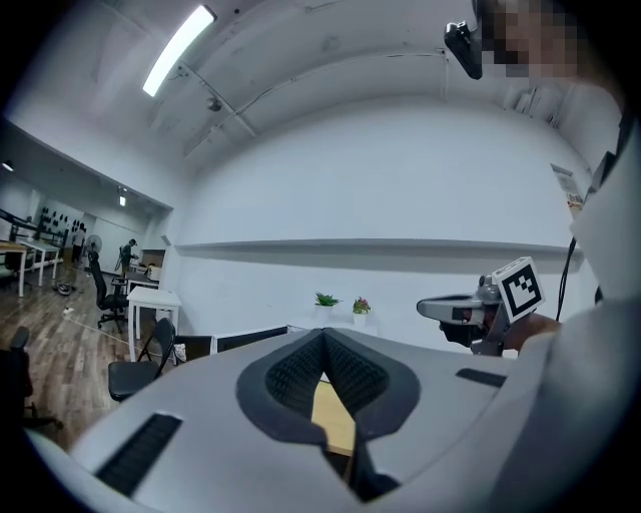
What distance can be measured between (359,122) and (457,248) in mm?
1306

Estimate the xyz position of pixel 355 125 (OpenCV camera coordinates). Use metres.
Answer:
(0.297, -1.166, 1.086)

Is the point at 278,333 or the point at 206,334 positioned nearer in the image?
the point at 278,333

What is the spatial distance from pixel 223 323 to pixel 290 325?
108.6 cm

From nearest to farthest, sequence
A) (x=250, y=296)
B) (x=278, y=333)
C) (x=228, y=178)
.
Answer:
1. (x=278, y=333)
2. (x=250, y=296)
3. (x=228, y=178)

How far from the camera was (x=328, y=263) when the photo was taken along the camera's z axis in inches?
41.74

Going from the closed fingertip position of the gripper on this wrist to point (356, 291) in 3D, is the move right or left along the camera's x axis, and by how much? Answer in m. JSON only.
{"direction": "right", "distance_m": 0.213}

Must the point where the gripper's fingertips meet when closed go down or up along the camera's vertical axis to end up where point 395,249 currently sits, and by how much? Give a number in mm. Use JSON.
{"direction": "up", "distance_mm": 93}

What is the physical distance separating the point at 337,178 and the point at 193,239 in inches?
75.97

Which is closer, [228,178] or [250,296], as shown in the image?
[250,296]

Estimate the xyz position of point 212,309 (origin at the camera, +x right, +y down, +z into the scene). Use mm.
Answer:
(-1209, 590, 1417)

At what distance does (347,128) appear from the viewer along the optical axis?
111.0 cm

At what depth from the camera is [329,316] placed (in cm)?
80.8

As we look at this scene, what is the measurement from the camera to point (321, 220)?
967mm

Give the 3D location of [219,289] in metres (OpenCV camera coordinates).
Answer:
(-1.100, 0.356, 1.435)

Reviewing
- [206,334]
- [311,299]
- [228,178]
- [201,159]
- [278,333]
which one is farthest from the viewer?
[201,159]

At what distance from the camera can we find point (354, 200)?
0.914 m

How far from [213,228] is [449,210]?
2.079 metres

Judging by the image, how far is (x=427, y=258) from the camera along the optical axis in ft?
2.708

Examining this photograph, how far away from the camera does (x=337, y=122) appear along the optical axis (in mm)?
1176

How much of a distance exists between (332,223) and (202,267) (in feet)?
5.901

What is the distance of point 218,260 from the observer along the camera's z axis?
1.551m

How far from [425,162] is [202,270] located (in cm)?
250.5

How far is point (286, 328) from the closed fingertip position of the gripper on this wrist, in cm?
67.3

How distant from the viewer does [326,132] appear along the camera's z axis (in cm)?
118.8

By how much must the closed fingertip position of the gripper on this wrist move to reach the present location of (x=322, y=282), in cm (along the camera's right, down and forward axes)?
(-0.6, 12.8, 93.3)

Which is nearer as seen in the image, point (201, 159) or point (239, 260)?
point (239, 260)
